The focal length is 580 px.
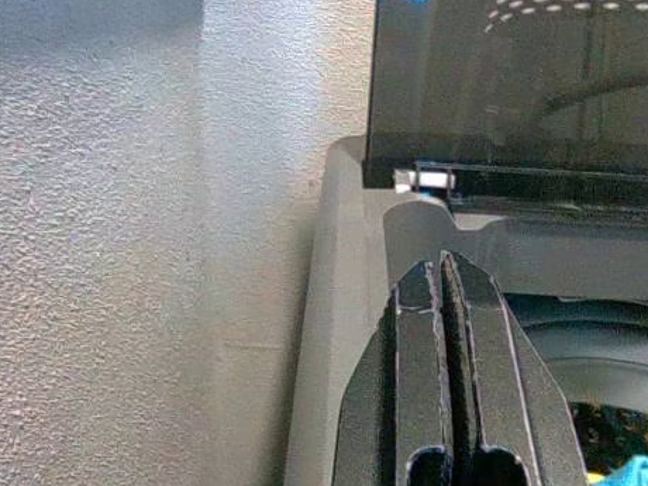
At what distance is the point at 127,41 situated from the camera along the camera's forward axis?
0.338 metres

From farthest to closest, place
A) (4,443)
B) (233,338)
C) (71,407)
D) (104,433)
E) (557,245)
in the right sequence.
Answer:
(233,338) → (557,245) → (104,433) → (71,407) → (4,443)

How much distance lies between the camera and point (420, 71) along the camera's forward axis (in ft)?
1.263

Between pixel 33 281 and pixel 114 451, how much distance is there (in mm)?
158

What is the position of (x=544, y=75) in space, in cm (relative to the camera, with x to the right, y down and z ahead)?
(15.9, -12.1, 39.0)

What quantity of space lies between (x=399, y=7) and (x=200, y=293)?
1.106 ft

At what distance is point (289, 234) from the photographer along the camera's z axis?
2.059ft

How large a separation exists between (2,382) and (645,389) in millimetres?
497

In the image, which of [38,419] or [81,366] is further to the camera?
[81,366]

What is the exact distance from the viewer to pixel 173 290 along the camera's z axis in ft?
1.557

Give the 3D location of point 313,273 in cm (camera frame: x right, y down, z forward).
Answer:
(-0.5, 1.7, 32.0)

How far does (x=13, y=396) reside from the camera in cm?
24.4

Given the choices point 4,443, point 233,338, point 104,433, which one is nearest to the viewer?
point 4,443

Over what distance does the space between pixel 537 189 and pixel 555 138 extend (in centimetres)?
4.2

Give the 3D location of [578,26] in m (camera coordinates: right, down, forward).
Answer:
(0.178, -0.152, 0.375)

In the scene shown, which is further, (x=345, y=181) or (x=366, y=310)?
(x=345, y=181)

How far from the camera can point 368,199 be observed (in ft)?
1.230

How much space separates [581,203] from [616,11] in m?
0.138

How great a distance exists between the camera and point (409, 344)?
8.2cm

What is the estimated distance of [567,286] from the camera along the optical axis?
42.6cm

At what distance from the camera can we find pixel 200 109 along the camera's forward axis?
527mm

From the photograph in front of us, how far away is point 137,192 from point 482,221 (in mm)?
235
